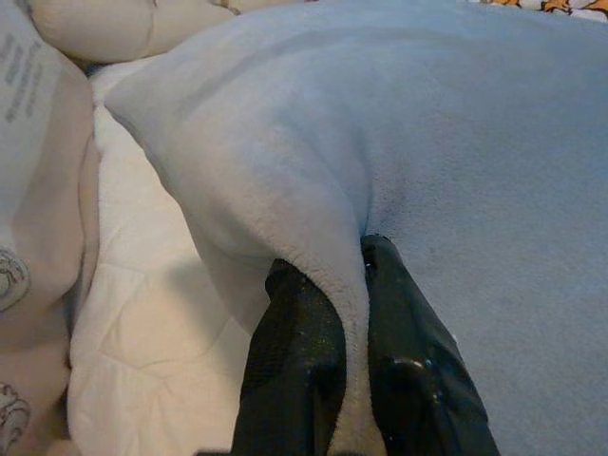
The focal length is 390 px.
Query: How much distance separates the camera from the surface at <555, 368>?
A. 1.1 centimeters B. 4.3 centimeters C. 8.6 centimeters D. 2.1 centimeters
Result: C
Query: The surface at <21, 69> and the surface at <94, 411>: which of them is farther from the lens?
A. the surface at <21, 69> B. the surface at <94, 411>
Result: A
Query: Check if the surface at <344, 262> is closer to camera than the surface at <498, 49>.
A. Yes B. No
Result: A
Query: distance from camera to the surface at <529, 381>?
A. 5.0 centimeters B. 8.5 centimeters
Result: B
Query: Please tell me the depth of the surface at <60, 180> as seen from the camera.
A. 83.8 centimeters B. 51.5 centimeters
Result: B
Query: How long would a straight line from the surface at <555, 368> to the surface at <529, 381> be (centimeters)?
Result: 0.7 centimeters.
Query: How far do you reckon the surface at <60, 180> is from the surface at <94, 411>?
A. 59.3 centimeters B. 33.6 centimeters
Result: B
